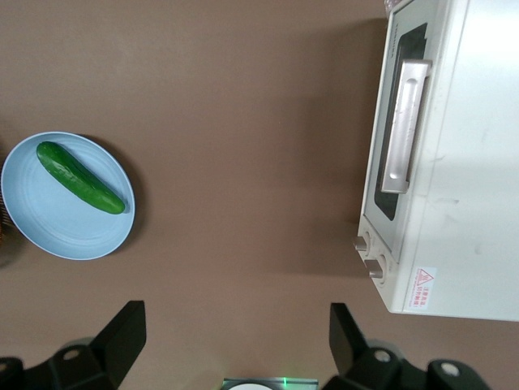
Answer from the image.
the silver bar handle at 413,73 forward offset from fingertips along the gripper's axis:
16.9 centimeters.
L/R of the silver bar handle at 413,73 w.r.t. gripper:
Right.
